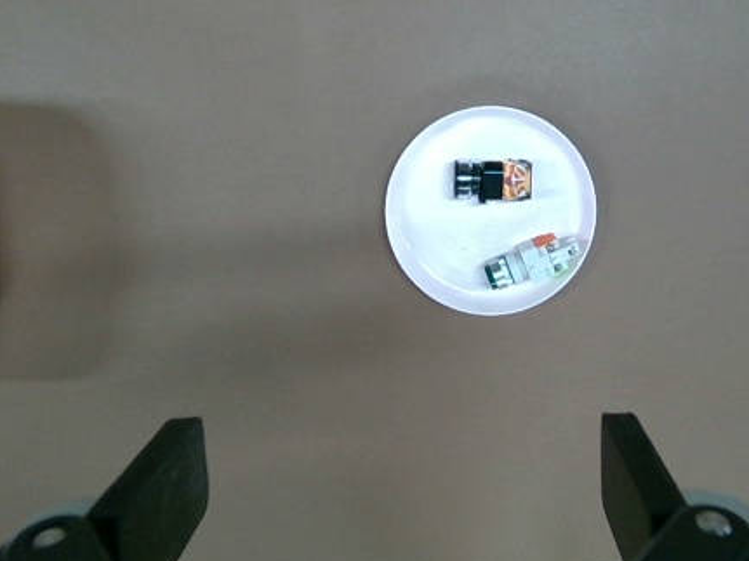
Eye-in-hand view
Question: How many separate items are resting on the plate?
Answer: There are two items resting on the plate.

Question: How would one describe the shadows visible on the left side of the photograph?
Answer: Soft and blurred.

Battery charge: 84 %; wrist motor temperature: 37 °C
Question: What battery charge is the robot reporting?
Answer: The robot is reporting a battery charge of 84 %.

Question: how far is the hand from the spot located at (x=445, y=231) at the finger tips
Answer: The spot located at (x=445, y=231) is 17.5 inches away.

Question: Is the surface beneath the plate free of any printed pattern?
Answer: Yes, it is plain.

